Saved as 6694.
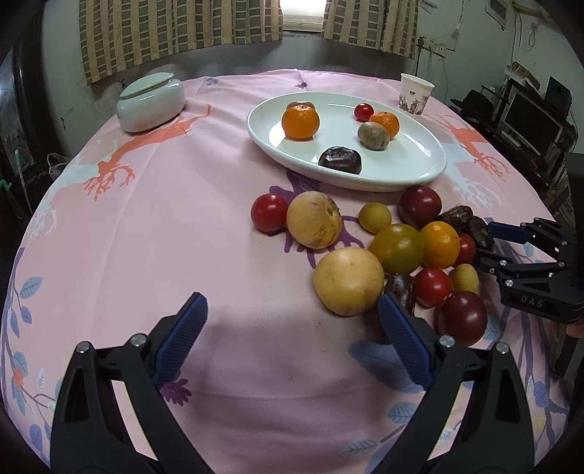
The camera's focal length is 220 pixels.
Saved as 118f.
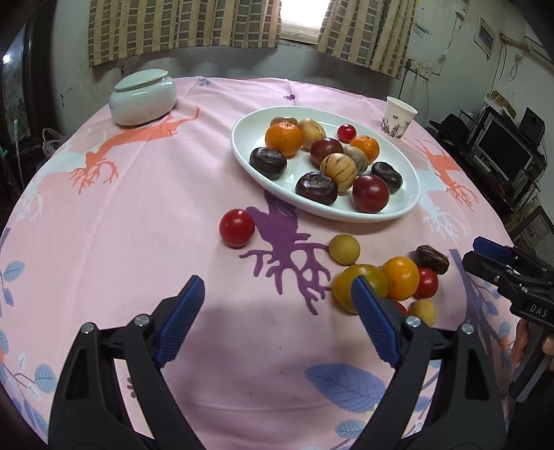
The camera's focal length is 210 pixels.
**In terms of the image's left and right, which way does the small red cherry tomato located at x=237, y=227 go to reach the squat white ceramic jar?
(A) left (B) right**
A

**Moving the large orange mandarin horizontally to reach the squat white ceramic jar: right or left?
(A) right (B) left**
B

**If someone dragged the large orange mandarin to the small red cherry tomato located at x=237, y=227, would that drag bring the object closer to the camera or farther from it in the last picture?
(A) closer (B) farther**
A

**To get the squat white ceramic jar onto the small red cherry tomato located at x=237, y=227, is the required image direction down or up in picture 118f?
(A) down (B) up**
A

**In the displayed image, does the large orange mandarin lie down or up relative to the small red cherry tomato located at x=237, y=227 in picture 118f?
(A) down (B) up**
B

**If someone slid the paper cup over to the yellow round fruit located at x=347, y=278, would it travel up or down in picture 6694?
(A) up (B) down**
B

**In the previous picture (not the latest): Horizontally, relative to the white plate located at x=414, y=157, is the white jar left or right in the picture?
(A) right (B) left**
B

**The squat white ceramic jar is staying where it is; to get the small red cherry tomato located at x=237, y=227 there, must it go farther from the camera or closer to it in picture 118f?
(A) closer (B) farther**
B

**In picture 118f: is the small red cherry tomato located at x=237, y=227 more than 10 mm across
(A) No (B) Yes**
B

